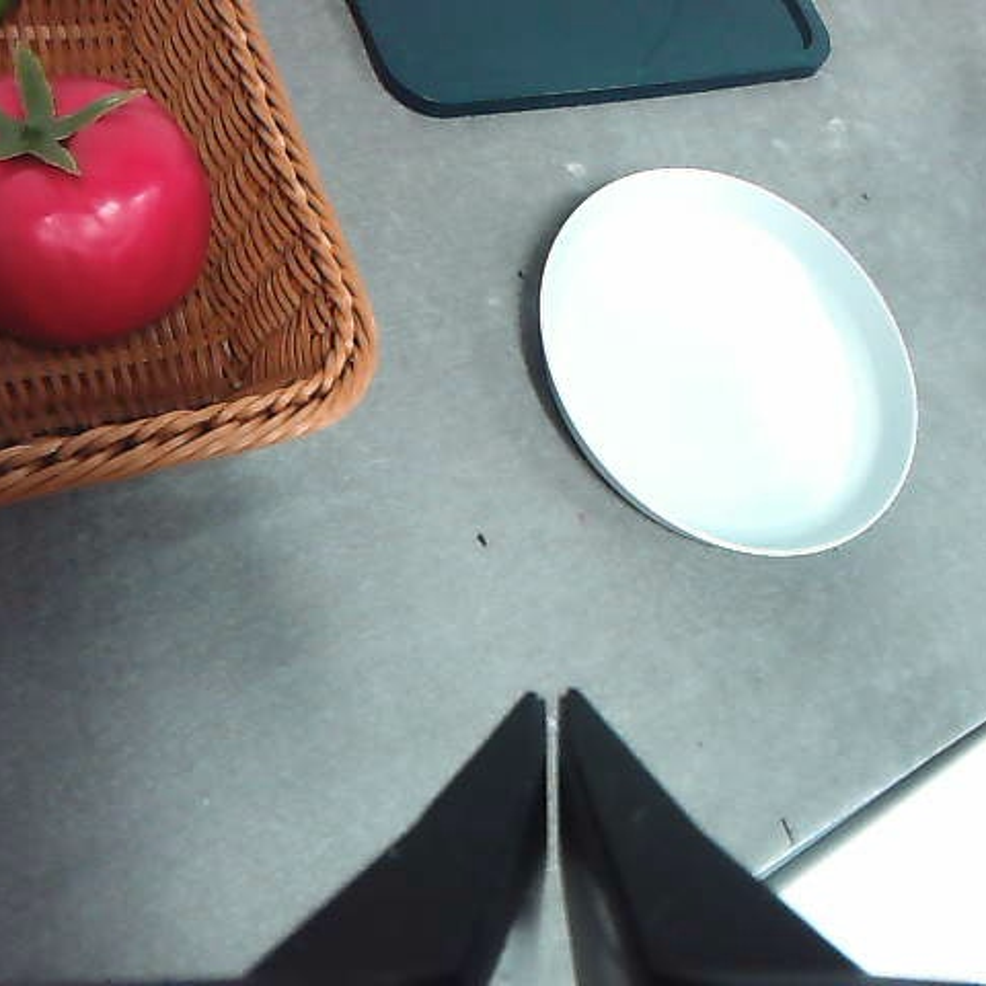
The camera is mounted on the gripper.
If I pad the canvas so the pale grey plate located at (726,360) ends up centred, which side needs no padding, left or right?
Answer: left
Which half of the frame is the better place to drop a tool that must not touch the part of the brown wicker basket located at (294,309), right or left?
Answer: right
